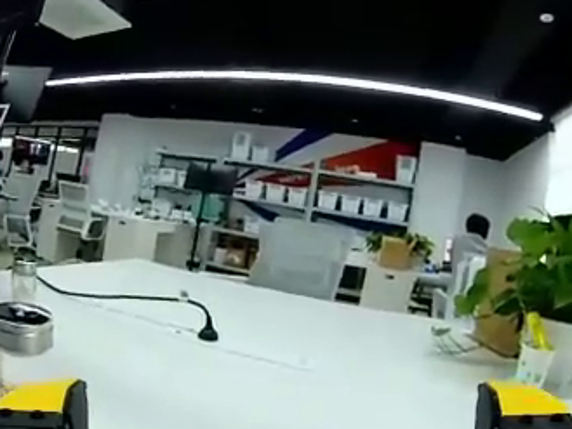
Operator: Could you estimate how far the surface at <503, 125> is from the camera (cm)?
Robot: 433.8 centimetres
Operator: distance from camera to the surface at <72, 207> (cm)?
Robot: 356.7 centimetres
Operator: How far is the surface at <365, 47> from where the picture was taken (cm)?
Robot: 317.4 centimetres
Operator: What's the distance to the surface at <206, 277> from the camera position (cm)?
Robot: 121.0 centimetres
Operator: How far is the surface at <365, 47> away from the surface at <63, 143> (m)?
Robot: 4.716 metres
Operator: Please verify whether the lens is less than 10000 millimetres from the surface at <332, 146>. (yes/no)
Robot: yes
